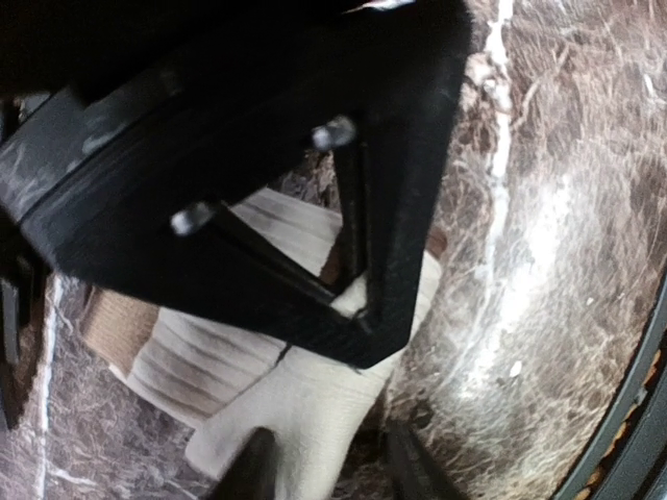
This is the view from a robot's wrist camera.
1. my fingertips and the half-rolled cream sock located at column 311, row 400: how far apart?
I'd put it at 1.6 centimetres.
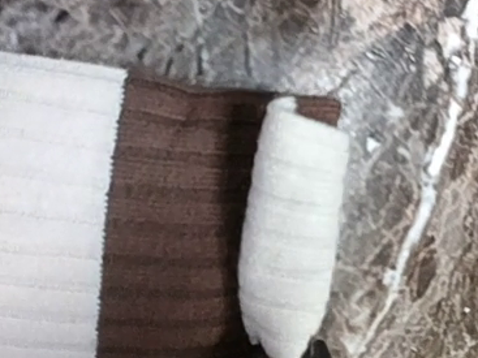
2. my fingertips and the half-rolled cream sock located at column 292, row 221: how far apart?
I'd put it at 3.5 centimetres.
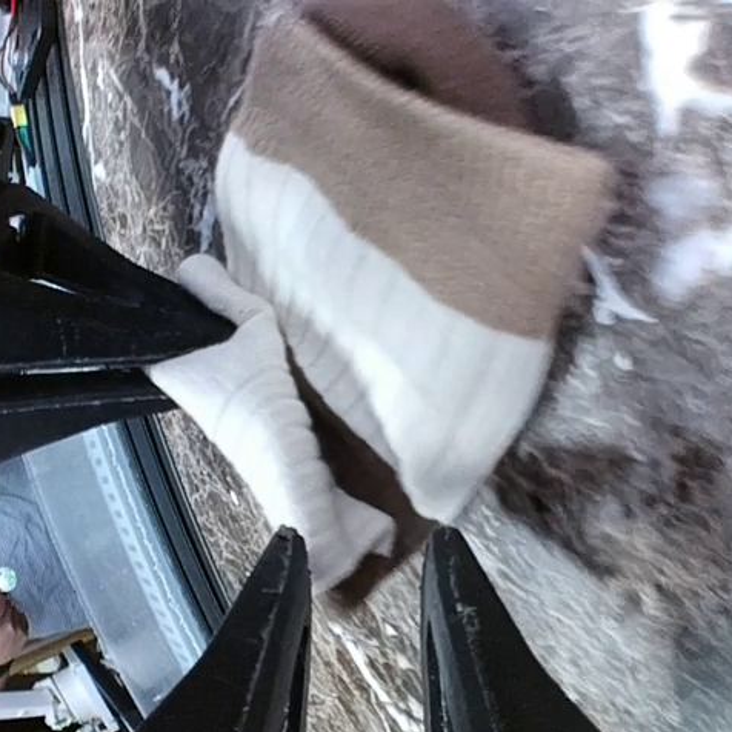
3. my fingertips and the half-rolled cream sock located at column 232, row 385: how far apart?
I'd put it at 4.9 centimetres.
